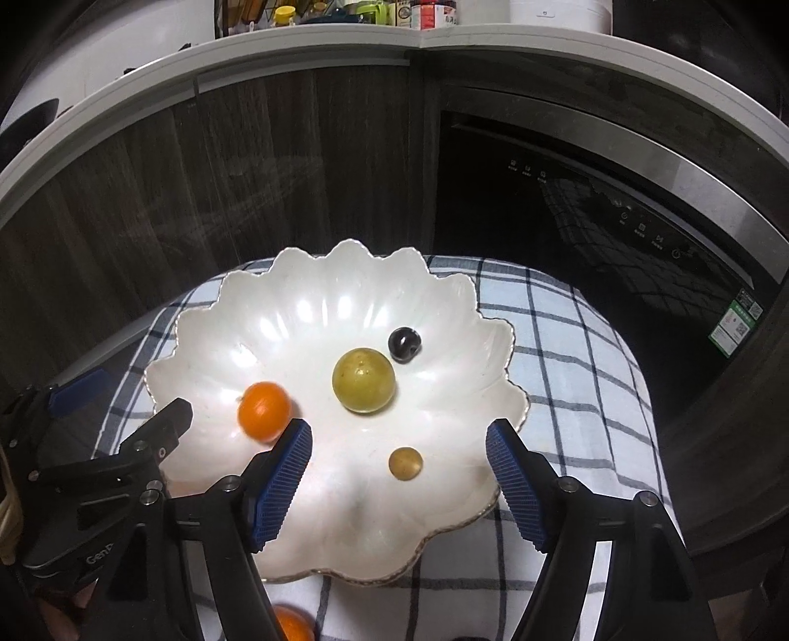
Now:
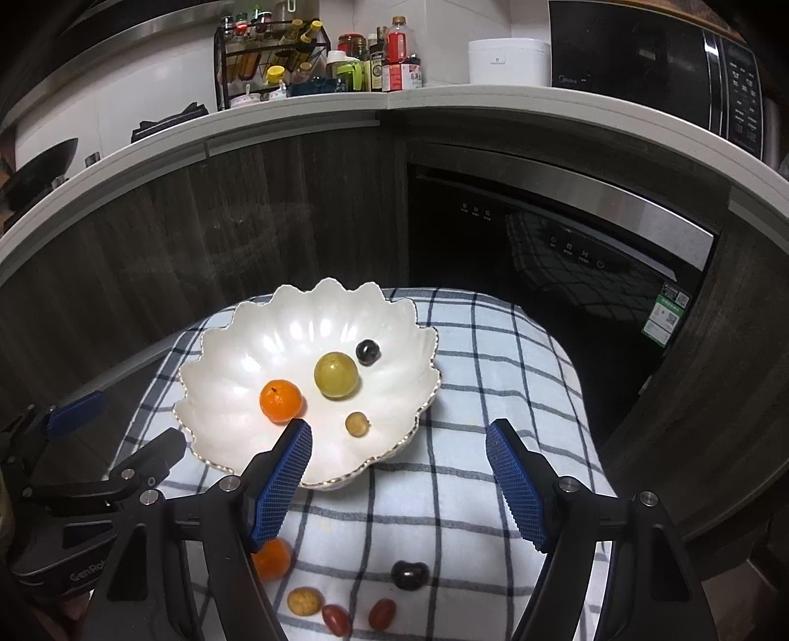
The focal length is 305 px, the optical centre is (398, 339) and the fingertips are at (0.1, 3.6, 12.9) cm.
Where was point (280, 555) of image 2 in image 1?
[300, 628]
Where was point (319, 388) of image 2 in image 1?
[339, 399]
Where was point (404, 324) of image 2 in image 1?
[458, 310]
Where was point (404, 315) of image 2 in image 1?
[459, 298]
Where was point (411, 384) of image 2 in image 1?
[470, 398]
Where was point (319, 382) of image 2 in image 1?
[340, 391]
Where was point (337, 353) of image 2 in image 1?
[366, 350]
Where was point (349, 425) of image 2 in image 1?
[394, 465]
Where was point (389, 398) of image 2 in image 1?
[438, 414]
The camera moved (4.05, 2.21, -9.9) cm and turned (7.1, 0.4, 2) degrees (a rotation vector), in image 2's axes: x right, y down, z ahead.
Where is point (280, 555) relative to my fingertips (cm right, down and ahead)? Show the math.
In image 1: (300, 628)
Lens distortion: too large to triangulate
Depth ≈ 17.9 cm
Right of the camera ≈ -9.2 cm
Down from the camera ≈ 16.7 cm
Offset = (right, down, depth) − fingertips = (-9.2, 16.7, 17.9) − (0.1, 3.6, 12.9) = (-9.3, 13.1, 5.0) cm
Between the fingers? no
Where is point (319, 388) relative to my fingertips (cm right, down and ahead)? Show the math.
In image 1: (339, 399)
Lens distortion: small
Without the rotation = (339, 399) rotated by (-7.1, -0.4, -2) degrees = (338, 442)
Shift in y = 442 − 388 = 54 px
Pixels from centre = 442 − 339 = 103 px
Depth = (focal length × move down − pixels from centre × move ahead) ÷ shift = (305 × 2.21 − 103 × (-9.9)) ÷ 54 = (674.05 − (-1019.7)) ÷ 54 = 1693.75 ÷ 54 = 31.4 cm
Right of the camera ≈ -8.4 cm
Down from the camera ≈ 5.2 cm
Offset = (right, down, depth) − fingertips = (-8.4, 5.2, 31.4) − (0.1, 3.6, 12.9) = (-8.5, 1.6, 18.5) cm
Between the fingers? no
